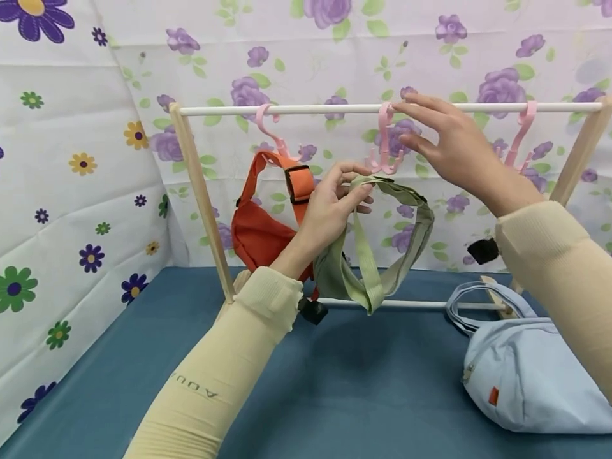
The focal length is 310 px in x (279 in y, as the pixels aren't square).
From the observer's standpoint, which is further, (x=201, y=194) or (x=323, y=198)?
(x=201, y=194)

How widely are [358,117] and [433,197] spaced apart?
248mm

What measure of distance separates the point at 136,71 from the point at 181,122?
17.8cm

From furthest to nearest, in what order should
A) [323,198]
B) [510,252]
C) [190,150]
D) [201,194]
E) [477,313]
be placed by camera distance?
1. [477,313]
2. [201,194]
3. [190,150]
4. [323,198]
5. [510,252]

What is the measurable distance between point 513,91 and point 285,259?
1.689 ft

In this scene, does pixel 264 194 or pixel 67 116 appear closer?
pixel 67 116

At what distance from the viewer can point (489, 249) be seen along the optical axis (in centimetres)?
35.9

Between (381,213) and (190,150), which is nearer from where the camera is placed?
(190,150)

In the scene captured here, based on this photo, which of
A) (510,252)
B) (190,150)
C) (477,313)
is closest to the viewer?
(510,252)

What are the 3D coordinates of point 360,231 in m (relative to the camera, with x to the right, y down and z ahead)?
(0.077, 0.003, 0.438)

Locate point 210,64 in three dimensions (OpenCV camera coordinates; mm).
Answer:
(-169, -328, 570)

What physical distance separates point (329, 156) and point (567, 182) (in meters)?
0.403

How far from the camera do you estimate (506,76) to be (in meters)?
0.519

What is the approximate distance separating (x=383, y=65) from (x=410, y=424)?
649 millimetres

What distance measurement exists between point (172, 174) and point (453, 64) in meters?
0.583

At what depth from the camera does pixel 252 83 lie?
577 mm

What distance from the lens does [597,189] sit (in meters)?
0.590

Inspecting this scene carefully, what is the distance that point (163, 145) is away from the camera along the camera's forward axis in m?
0.637

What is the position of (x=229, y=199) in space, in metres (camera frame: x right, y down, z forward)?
(-0.174, -0.075, 0.722)

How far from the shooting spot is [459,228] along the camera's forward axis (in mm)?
682

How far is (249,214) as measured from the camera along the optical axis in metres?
0.625

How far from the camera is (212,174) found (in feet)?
2.268

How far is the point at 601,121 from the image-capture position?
0.397 metres
